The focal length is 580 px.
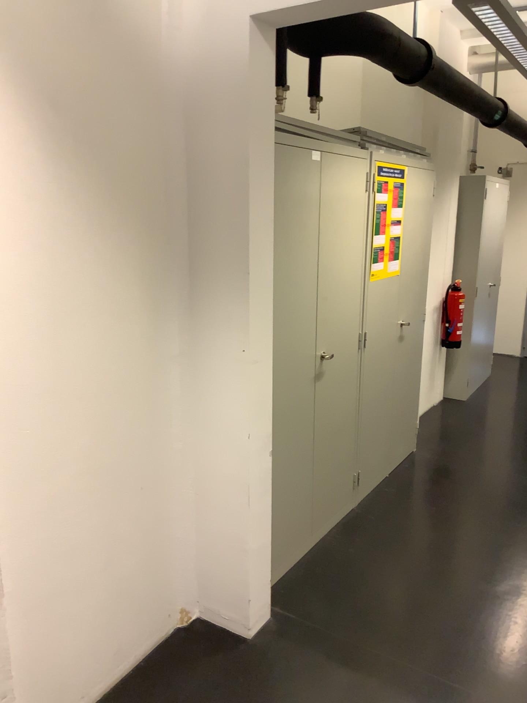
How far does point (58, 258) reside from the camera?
64.3 inches

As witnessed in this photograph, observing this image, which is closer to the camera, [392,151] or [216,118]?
[216,118]

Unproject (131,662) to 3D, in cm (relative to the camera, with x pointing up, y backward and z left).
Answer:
(-116, -212, 47)

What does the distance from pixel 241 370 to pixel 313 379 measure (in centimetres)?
72

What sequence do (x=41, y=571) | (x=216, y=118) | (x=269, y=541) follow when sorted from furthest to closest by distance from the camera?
(x=269, y=541) → (x=216, y=118) → (x=41, y=571)

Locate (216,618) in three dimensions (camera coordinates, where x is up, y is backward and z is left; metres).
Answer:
(-1.08, -2.31, 0.18)

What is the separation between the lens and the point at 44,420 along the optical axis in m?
1.67

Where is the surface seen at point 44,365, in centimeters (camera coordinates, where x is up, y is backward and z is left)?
(-6, -164, 61)

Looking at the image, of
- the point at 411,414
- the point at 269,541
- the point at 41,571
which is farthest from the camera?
the point at 411,414

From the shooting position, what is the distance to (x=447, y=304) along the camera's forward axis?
4945 millimetres

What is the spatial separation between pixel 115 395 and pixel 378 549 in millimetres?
1641

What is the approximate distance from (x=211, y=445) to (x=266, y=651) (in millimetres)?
797

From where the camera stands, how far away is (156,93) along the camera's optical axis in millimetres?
1876

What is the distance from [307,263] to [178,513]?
3.81 ft

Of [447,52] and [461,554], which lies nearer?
[461,554]

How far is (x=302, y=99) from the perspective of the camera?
227 centimetres

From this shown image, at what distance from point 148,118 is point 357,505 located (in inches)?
91.7

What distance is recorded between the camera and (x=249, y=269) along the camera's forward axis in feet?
6.52

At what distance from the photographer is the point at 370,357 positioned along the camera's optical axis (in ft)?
10.6

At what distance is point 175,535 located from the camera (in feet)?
7.48

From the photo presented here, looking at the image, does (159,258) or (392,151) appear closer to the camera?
(159,258)

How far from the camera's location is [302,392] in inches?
104

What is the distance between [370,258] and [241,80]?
1.46 meters
